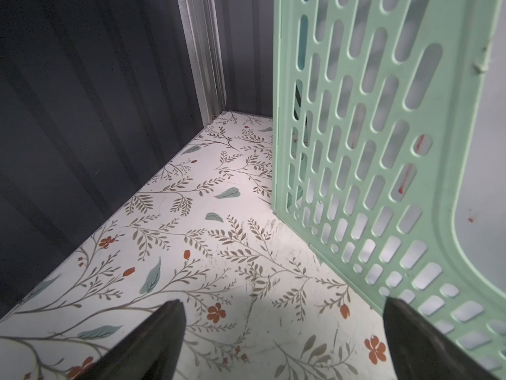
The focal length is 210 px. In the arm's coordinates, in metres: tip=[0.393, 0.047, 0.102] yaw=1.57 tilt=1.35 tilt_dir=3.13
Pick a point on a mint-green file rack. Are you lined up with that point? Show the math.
Mint-green file rack: at (372, 165)
Going straight down, the gripper lands at: (276, 368)
Offset right in the picture ≈ 0.053 m
Offset up in the picture ≈ 0.065 m
Picture right, in the arm's axes = (cos(yaw), sin(yaw)) = (cos(1.57), sin(1.57)) = (0.001, 1.000)
Picture up, in the arm's axes = (-sin(yaw), cos(yaw)) = (-1.000, 0.001)
Move = offset right × picture right + offset up × picture up = 0.053 × (0.001, 1.000) + 0.065 × (-1.000, 0.001) = (-0.065, 0.053) m
Goal = tip + move = (0.393, 0.047) + (-0.065, 0.053) = (0.328, 0.100) m
Length of the move = √((-0.065)² + 0.053²) = 0.084 m
Lined up (within 0.02 m)? 0.084 ≥ 0.02, so no
